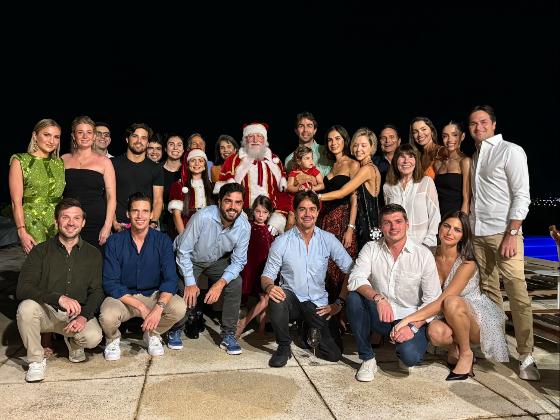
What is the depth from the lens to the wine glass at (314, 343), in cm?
268.9
